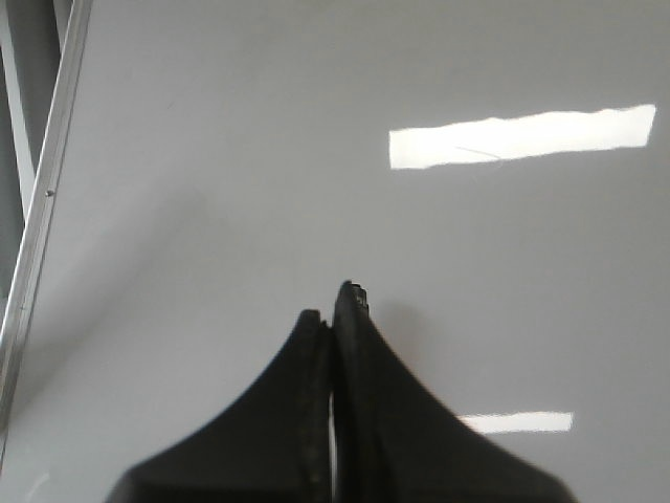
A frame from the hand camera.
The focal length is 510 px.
How far into the scene is the surface at (x=526, y=296), counting from the camera? Reply in plain English.
The range from the camera to the surface at (x=526, y=296) is 0.410m.
Where along the depth axis is the surface at (x=349, y=378), counting from the camera? Reply in plain English.
The surface at (x=349, y=378) sits 0.088m from the camera.
What's the depth of the surface at (x=455, y=252) in this frame? Reply in plain English.
Along the camera's viewing axis, the surface at (x=455, y=252) is 0.429m out.
What depth does the camera see the surface at (x=312, y=168) at? Reply in plain English.
The camera depth at the surface at (x=312, y=168) is 0.472m.
Could you check which is nearer to the camera, the surface at (x=181, y=322) or the surface at (x=287, y=450)? Reply in plain English.
Comparing how far the surface at (x=181, y=322) and the surface at (x=287, y=450) are from the camera, the nearer is the surface at (x=287, y=450).
What's the depth to the surface at (x=320, y=150)? Reply in plain English.
The distance from the camera to the surface at (x=320, y=150) is 0.480m.
Quick check: how far is the surface at (x=287, y=450) from the surface at (x=181, y=322)? Reply in plain English.
The vector from the surface at (x=287, y=450) to the surface at (x=181, y=322) has a length of 0.375m.
dist the surface at (x=320, y=150) to the surface at (x=349, y=378)? Reply in plain English.
The surface at (x=320, y=150) and the surface at (x=349, y=378) are 0.405m apart.
